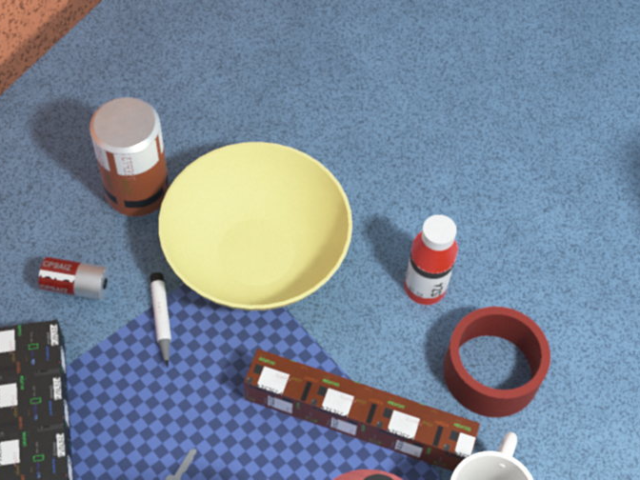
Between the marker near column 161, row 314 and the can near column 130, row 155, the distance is 15.6 cm.
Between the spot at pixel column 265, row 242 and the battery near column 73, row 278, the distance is 19.3 cm.
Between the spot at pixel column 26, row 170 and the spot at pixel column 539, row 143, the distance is 54.6 cm.
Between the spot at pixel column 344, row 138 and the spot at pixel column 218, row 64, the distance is 17.0 cm.
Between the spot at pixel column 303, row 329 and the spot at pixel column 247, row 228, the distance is 12.4 cm.
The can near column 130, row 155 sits 104.4 cm from the camera.
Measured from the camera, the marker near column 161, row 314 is 107.4 cm away.
